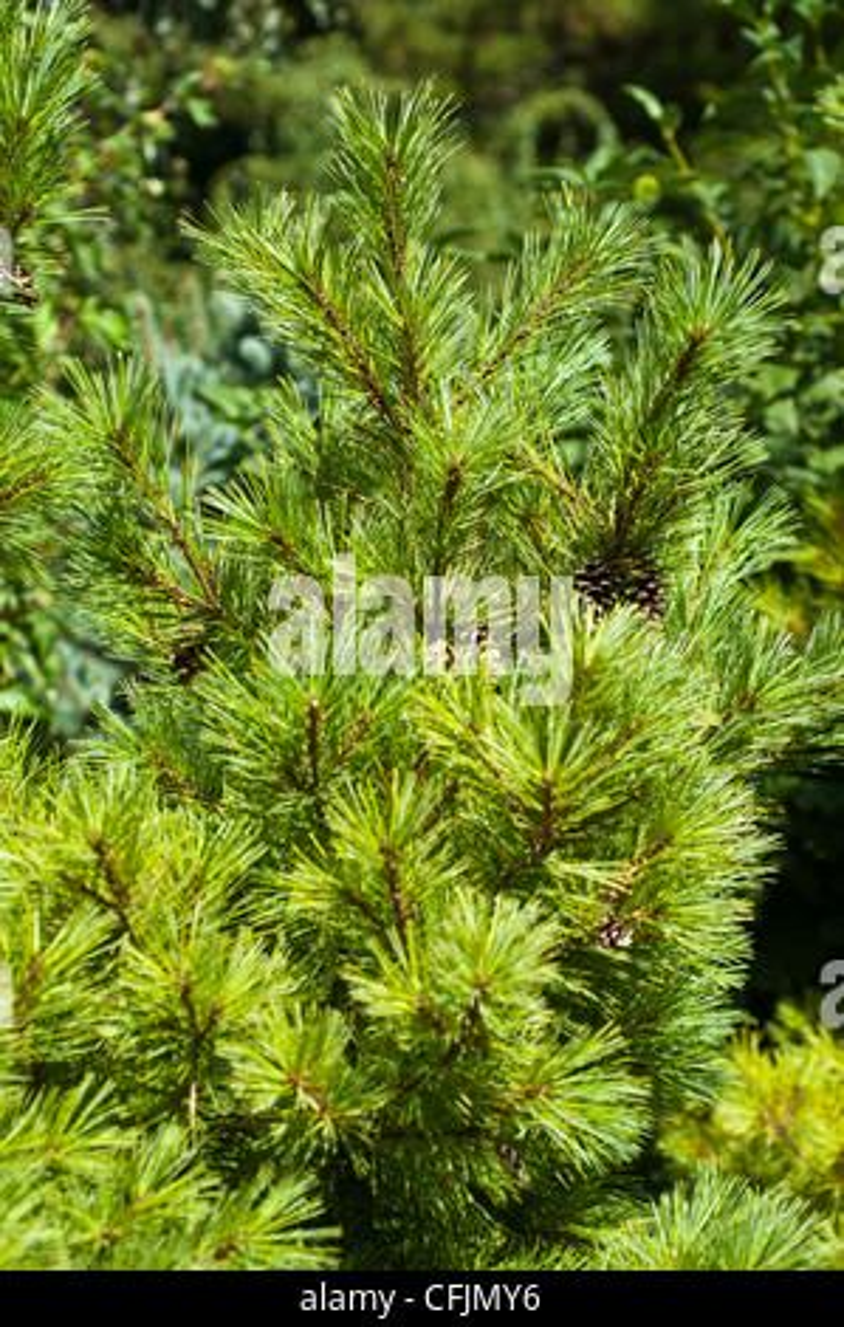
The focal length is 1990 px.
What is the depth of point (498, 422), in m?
1.17
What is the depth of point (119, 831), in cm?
107.4
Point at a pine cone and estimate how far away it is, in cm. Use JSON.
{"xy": [622, 585], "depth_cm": 122.7}
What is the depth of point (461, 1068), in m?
1.07
